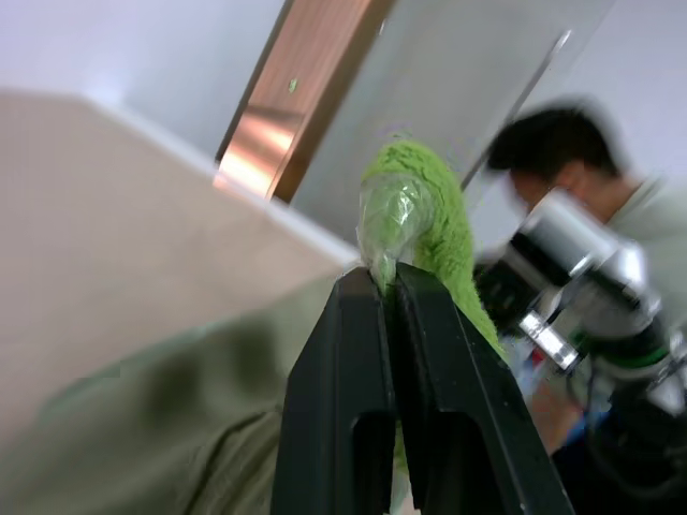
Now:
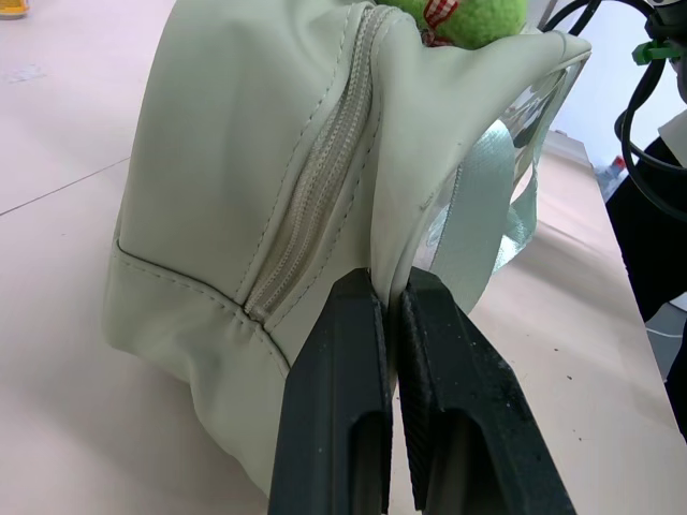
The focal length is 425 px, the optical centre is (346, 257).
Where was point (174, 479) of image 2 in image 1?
out of view
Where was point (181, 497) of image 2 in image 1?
out of view
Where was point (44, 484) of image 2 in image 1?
out of view
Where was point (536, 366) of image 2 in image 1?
out of view
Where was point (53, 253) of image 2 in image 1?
out of view
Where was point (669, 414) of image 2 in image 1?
out of view
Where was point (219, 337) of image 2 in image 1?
out of view
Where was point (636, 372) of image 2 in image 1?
out of view
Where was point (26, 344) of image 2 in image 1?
out of view
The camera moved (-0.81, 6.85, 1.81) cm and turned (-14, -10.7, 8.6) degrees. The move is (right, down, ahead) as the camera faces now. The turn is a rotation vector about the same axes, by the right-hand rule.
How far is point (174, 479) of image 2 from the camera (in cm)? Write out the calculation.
Match in image 1: out of view, so can't triangulate
Estimated depth: about 14.2 cm
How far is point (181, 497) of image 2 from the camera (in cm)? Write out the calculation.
Match in image 1: out of view, so can't triangulate
Estimated depth: about 13.8 cm
